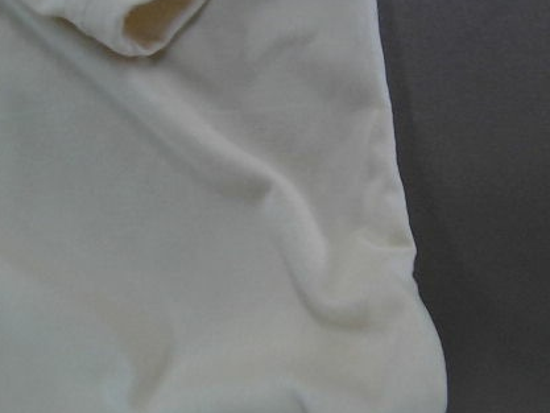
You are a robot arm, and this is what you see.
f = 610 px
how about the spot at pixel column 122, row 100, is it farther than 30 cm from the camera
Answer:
No.
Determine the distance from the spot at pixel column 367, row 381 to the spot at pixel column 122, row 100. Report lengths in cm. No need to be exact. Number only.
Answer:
11
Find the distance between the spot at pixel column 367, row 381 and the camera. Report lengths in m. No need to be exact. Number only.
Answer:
0.17
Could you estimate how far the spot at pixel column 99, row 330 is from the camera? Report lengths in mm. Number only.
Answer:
198
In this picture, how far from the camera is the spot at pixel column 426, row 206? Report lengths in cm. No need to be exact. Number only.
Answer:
18
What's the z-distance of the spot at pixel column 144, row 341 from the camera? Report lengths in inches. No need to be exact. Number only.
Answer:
8
